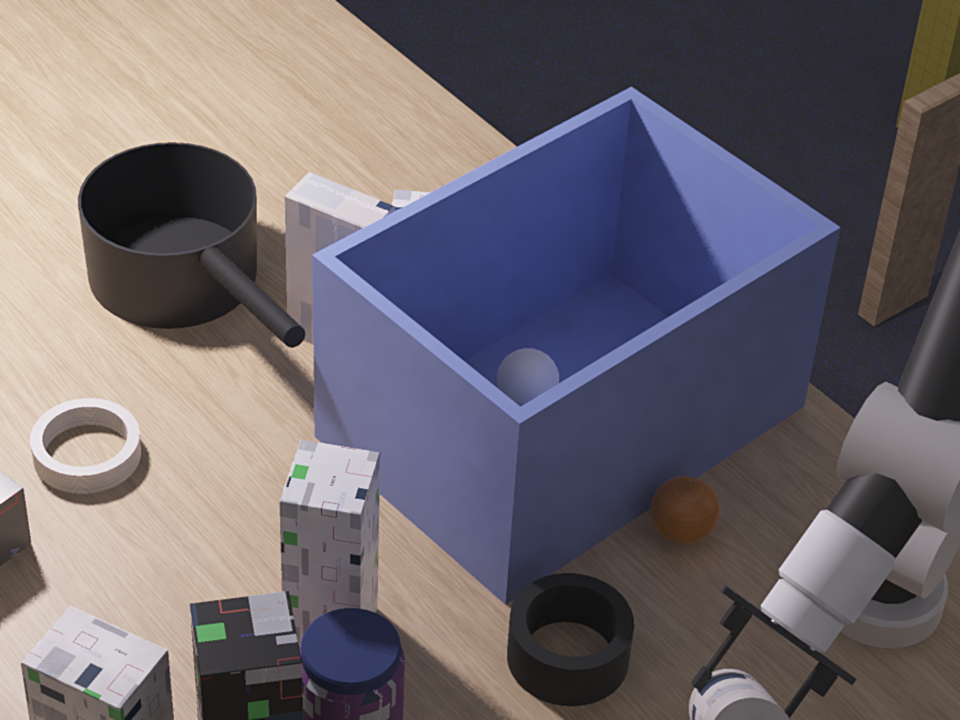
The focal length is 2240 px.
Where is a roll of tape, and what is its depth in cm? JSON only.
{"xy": [89, 474], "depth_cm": 197.0}
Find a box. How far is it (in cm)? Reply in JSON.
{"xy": [330, 531], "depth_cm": 174.3}
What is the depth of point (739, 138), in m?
3.78
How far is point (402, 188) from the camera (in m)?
2.31
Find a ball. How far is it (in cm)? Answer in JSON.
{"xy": [526, 375], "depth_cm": 200.3}
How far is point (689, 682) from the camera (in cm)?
186.2
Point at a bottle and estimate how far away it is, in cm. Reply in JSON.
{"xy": [733, 699], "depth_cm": 154.7}
